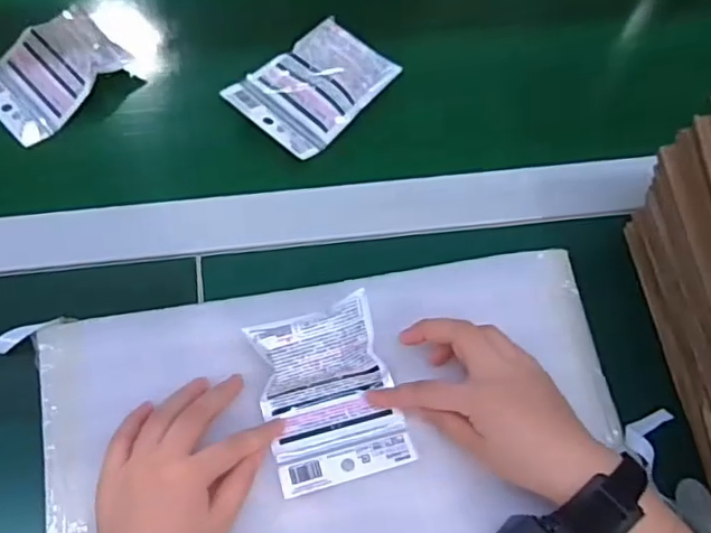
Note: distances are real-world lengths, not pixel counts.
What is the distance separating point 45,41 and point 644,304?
1.844ft

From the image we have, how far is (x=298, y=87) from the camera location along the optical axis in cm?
58.3

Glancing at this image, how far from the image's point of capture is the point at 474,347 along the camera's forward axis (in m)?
0.434

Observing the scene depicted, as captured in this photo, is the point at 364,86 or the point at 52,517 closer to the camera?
the point at 52,517

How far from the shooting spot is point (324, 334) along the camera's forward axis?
444mm

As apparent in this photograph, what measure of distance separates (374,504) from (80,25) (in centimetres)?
49.0

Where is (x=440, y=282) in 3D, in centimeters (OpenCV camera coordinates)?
(6.5, 1.6, 50.4)

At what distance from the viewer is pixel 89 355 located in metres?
0.465

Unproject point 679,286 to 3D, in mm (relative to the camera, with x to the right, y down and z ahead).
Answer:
(227, 18, 469)

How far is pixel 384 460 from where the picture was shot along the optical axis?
0.432 meters

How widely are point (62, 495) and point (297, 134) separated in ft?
1.130

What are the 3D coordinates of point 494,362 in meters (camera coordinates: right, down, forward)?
(0.091, 0.066, 0.426)

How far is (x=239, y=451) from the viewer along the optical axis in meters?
0.418

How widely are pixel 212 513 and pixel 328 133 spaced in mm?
334

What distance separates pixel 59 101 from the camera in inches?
22.89

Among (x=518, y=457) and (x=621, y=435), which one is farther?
(x=621, y=435)

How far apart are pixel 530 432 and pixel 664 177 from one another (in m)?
0.206

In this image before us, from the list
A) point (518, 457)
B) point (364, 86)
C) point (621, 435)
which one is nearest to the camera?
point (518, 457)

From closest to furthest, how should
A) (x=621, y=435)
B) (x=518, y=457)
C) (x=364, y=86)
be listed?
(x=518, y=457) → (x=621, y=435) → (x=364, y=86)

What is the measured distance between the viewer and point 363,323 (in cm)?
45.6

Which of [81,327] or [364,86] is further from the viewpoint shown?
[364,86]

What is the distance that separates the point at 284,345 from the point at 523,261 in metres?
0.203

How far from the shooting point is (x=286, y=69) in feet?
1.950
